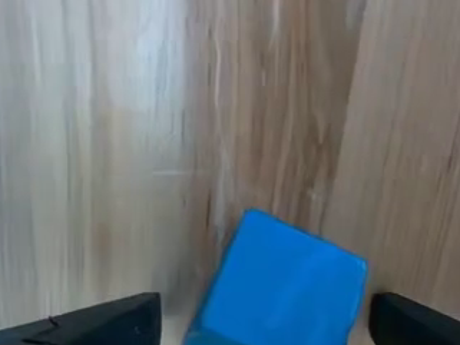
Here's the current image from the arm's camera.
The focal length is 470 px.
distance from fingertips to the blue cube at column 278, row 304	0.9in.
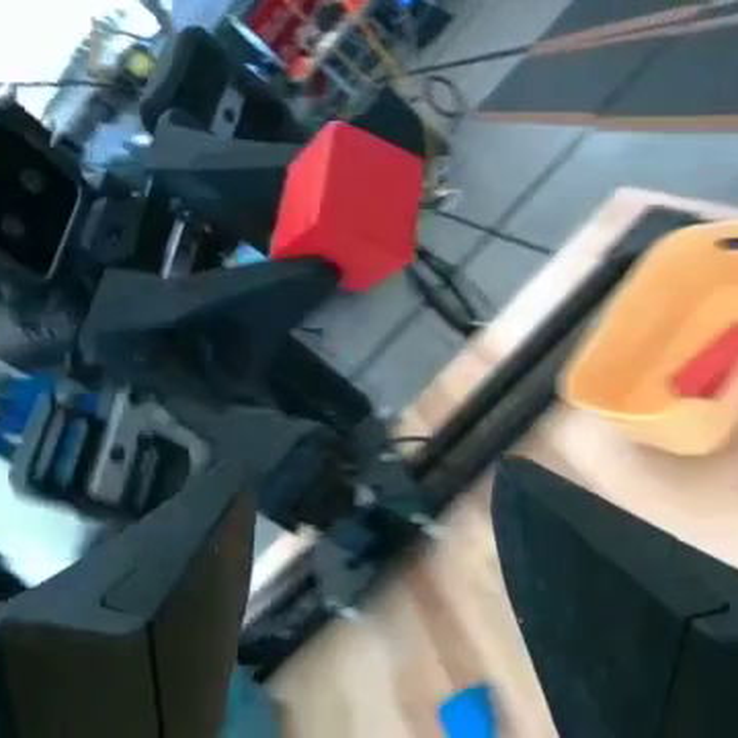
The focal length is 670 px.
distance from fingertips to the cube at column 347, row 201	3.4in.
